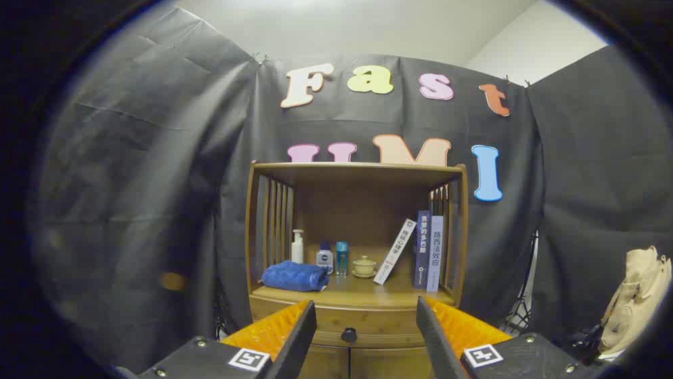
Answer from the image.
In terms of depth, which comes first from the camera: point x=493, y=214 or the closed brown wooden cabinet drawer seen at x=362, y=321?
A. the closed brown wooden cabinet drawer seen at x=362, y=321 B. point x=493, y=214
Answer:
A
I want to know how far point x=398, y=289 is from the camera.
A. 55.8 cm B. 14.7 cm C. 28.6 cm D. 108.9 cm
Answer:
A
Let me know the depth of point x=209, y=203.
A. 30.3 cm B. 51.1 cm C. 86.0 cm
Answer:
C
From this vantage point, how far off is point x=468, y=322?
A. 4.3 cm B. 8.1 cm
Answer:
B
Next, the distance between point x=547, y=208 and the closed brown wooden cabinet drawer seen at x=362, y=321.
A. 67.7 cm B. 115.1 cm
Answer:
B
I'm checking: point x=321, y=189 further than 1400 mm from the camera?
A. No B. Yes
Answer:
A
